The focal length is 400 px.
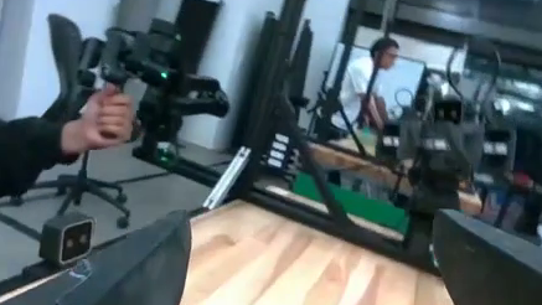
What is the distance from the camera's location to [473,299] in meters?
0.088

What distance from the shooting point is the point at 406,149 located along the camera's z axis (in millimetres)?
586

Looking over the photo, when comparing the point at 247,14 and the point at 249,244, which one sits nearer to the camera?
the point at 249,244

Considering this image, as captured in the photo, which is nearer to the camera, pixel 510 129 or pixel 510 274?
pixel 510 274

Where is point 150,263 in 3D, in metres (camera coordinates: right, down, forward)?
(-0.023, 0.022, 0.078)

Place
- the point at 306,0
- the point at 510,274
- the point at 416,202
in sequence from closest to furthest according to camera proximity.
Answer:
1. the point at 510,274
2. the point at 416,202
3. the point at 306,0

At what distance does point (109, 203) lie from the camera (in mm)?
2643

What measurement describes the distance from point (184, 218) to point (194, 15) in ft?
14.840

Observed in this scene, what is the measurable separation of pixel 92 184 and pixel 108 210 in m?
0.207

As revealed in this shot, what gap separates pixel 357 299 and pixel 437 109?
304 mm

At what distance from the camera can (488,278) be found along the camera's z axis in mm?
82

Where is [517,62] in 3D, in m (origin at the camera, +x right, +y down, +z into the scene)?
(2.076, -0.756, 3.331)

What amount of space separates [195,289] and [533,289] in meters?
0.446

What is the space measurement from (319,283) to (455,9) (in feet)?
10.882

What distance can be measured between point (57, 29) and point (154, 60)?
164.6cm

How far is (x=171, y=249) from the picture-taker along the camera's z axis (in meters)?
0.089

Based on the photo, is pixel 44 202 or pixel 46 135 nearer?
pixel 46 135

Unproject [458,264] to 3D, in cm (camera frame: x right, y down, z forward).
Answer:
(4.4, 2.7, 9.3)

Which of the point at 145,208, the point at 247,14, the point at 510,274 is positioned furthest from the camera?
the point at 247,14

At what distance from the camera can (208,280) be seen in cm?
49.8

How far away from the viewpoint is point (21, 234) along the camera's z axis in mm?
2086

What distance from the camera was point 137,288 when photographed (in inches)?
2.89

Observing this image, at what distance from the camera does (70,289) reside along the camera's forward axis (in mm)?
64
